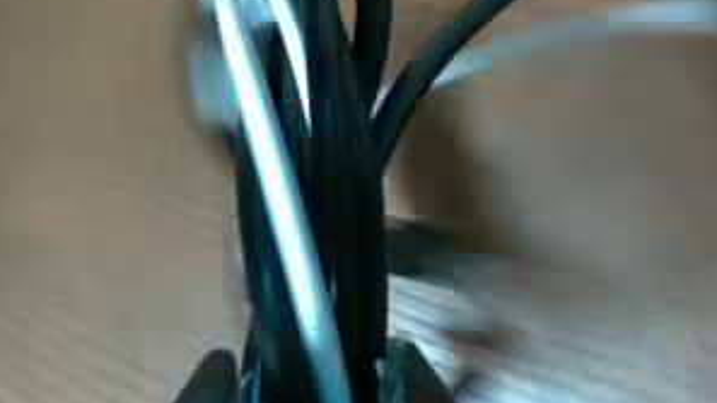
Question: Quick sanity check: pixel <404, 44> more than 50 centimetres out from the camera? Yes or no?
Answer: No.

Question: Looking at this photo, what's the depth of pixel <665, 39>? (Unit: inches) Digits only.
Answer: 8.0

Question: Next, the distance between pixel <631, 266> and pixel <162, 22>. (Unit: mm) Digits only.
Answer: 168

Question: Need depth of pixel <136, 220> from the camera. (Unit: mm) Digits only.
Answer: 270

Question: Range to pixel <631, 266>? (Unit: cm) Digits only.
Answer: 20.7

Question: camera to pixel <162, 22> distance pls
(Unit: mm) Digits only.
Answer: 265

